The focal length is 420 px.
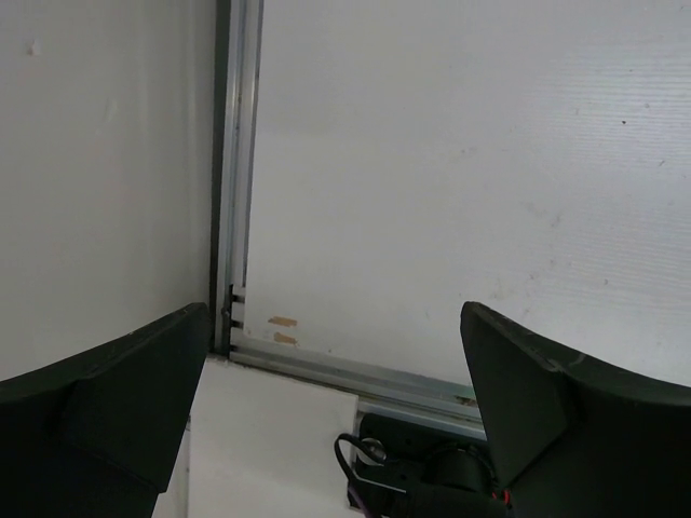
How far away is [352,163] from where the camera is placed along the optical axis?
1.274ft

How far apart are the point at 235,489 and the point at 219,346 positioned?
16.6cm

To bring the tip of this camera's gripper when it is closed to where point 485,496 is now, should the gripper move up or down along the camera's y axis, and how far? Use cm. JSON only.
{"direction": "down", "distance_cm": 15.2}

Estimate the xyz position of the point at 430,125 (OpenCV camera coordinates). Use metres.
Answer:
(0.071, -0.120, 0.364)

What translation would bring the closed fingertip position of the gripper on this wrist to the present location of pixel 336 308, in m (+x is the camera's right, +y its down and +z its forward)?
(-0.006, 0.026, 0.267)

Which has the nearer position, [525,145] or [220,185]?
[525,145]

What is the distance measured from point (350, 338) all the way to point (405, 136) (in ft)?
0.646

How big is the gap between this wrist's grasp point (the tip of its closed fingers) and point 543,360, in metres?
0.077

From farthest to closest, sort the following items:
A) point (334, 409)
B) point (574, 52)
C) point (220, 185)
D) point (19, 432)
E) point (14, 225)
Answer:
point (220, 185), point (334, 409), point (574, 52), point (14, 225), point (19, 432)

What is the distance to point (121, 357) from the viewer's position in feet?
0.310

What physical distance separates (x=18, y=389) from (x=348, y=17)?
0.383 m

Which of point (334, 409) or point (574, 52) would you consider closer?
point (574, 52)

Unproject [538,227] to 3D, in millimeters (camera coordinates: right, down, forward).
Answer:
(159, -32, 353)

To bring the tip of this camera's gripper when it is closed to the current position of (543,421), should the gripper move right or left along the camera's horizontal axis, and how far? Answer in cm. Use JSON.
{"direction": "right", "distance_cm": 4.6}

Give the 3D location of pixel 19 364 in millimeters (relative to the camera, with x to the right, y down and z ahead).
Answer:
(-234, 71, 297)

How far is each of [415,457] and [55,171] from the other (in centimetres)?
39.6

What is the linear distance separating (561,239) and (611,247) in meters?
0.038

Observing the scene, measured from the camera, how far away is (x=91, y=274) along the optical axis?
34.8cm

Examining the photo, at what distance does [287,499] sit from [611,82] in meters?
0.501

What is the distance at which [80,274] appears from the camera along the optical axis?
0.338 meters

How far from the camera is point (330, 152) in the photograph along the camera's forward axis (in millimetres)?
393

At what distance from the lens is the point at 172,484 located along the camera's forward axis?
0.493 metres

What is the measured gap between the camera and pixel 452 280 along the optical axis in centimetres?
38.0

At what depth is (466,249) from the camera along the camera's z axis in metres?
0.372

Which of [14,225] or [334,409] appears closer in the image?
[14,225]

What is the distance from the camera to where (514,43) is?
1.101 ft

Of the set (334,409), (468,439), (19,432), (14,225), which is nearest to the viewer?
(19,432)
